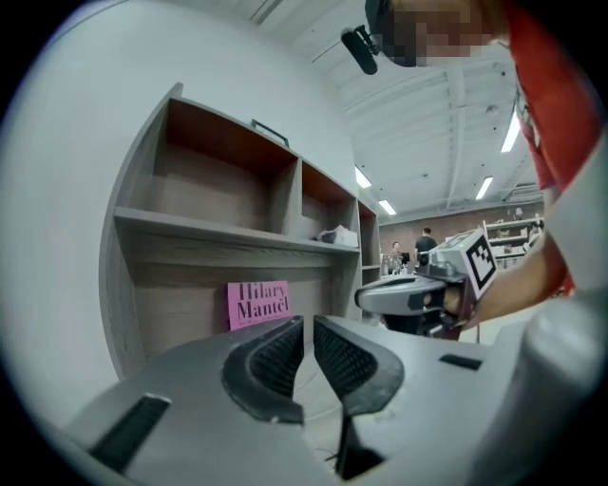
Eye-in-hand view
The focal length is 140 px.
i need the depth for the pink book at (x=256, y=304)
[1] 0.31 m [2] 0.15 m
Answer: 1
Who's closer to the camera, the surface at (x=420, y=156) or the surface at (x=402, y=217)?
[1] the surface at (x=420, y=156) [2] the surface at (x=402, y=217)
Answer: 1
The surface at (x=245, y=209) — depth?
[1] 0.24 m [2] 0.35 m
Answer: 2
I'd like the distance from the camera to the surface at (x=270, y=369).
[1] 0.04 m [2] 0.06 m
Answer: 2
From this vantage point, how far off is the surface at (x=339, y=115)?
[1] 0.60 m [2] 0.93 m [3] 0.38 m
Answer: 2
camera to the surface at (x=314, y=177) distance pls
[1] 0.21 m [2] 0.41 m [3] 0.11 m
Answer: 2
